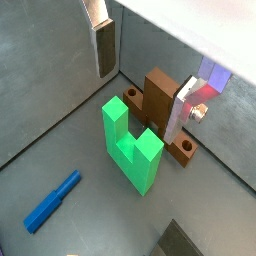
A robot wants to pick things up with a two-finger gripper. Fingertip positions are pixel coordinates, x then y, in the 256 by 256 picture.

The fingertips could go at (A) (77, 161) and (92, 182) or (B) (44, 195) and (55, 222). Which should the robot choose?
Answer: B

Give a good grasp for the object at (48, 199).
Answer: [[51, 190], [63, 211]]

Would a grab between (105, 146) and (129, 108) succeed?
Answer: Yes

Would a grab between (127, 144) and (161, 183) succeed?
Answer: Yes

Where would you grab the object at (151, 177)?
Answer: [[102, 146], [136, 113]]

